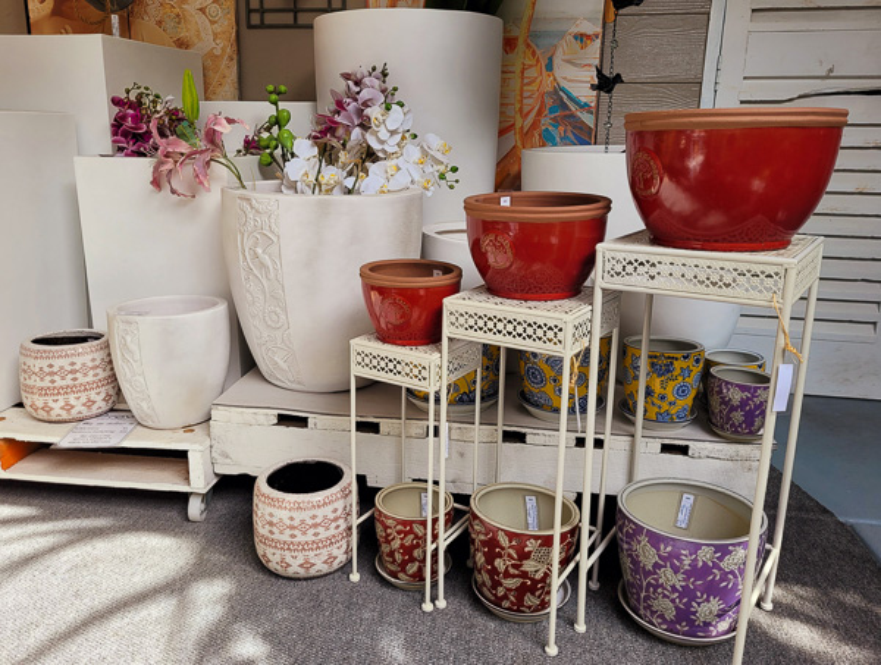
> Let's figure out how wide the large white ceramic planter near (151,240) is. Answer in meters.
0.55 metres.
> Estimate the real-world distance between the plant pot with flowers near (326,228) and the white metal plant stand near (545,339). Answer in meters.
0.68 metres.
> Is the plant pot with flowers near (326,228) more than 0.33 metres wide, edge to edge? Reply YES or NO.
YES.
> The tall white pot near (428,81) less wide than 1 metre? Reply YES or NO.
YES.
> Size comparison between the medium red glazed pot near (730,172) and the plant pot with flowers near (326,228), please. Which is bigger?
The plant pot with flowers.
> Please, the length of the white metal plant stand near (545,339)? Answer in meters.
0.69 metres.
